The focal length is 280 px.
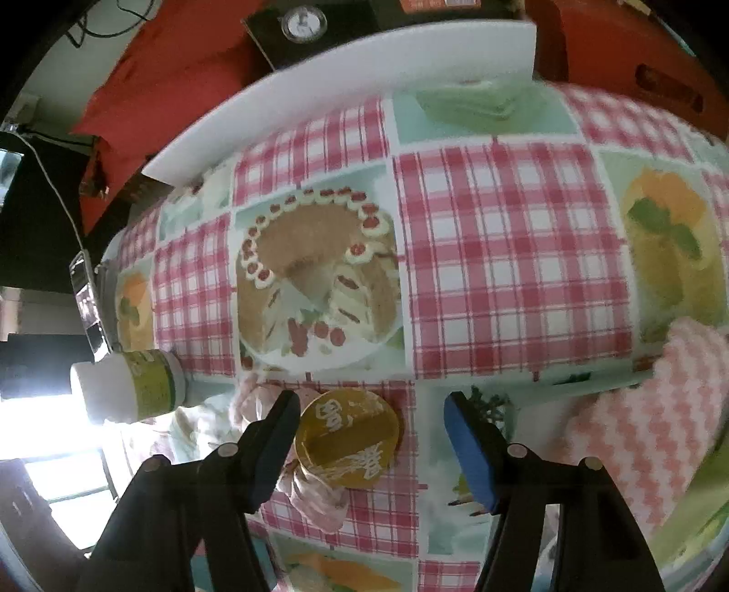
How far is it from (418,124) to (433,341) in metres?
0.13

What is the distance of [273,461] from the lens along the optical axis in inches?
3.16

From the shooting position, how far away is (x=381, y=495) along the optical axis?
0.459 ft

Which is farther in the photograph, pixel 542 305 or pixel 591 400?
pixel 542 305

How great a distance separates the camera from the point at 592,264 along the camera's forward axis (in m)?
0.11

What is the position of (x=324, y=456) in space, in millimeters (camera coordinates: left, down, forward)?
(21, 62, 117)

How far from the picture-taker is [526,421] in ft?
0.38

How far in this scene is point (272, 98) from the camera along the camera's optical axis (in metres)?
0.16

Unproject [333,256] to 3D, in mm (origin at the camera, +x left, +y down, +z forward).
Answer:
(20, -36, 153)

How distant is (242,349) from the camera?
17.5 centimetres

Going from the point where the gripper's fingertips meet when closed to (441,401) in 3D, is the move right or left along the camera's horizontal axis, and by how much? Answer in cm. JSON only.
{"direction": "right", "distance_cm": 3.5}

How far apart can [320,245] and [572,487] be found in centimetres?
16.2

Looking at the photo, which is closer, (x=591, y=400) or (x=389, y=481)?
(x=591, y=400)

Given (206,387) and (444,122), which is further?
(206,387)

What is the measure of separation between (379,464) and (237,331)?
12.6 centimetres

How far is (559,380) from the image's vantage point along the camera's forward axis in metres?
0.11

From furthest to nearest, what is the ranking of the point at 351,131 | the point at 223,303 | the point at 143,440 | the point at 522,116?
the point at 143,440
the point at 223,303
the point at 351,131
the point at 522,116

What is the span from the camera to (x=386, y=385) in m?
0.14

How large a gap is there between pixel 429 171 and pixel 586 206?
0.09m

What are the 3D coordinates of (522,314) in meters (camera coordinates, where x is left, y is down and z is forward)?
(-0.073, -0.003, 0.120)

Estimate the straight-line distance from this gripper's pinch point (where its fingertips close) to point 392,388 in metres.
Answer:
0.02

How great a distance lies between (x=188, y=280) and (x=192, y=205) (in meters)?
0.07

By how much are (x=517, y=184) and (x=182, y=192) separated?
0.917 ft

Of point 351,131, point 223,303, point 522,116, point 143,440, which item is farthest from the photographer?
point 143,440

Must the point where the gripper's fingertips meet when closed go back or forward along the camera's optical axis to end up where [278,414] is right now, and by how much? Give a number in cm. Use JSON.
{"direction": "back", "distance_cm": 3.1}

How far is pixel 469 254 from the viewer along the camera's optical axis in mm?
129

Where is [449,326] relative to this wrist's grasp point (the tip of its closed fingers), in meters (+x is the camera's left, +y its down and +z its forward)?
(-0.037, -0.034, 0.003)
